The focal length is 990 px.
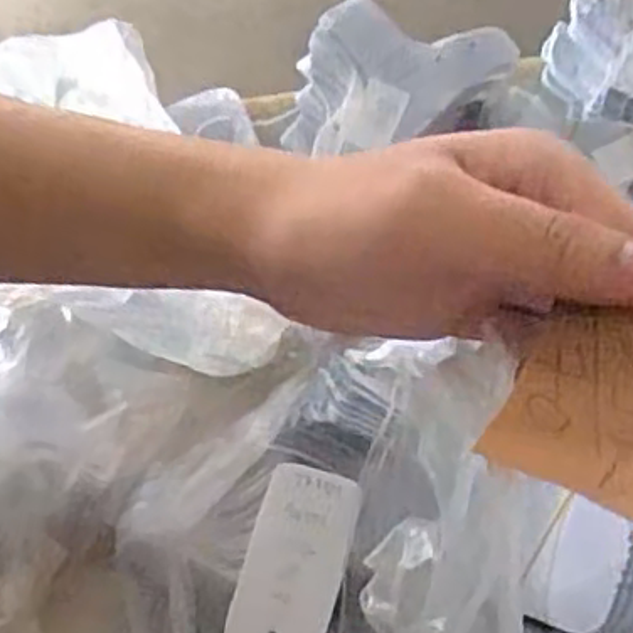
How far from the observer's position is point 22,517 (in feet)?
1.607

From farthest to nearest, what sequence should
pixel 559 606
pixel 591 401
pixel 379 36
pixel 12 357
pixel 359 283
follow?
pixel 379 36, pixel 12 357, pixel 559 606, pixel 359 283, pixel 591 401

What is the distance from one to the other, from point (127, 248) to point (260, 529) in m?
0.237

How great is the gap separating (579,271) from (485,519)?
210mm

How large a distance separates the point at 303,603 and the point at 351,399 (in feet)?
0.355

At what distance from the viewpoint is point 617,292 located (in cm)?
25.0

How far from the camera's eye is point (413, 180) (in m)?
0.261

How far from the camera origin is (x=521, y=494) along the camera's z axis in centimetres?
42.9

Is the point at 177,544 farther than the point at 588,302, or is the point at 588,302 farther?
the point at 177,544

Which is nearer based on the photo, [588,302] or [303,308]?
[588,302]

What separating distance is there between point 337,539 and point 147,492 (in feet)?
0.356

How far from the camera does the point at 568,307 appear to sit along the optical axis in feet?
0.833

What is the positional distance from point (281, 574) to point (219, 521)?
0.152ft

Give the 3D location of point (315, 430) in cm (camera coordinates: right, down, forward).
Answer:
(-0.1, 6.0, 51.7)

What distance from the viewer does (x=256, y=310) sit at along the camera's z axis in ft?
1.757

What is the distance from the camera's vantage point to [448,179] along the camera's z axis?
10.12 inches

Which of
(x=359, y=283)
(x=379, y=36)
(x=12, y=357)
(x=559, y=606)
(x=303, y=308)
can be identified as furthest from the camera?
(x=379, y=36)

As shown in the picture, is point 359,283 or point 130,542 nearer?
point 359,283

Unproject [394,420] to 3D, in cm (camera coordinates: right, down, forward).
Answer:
(4.0, 5.3, 50.6)

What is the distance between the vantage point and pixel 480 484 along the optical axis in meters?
0.435

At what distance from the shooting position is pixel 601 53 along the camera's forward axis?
671 millimetres

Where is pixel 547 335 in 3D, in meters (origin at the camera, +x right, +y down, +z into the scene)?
(0.058, 0.005, 0.255)

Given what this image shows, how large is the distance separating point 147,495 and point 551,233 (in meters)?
0.343
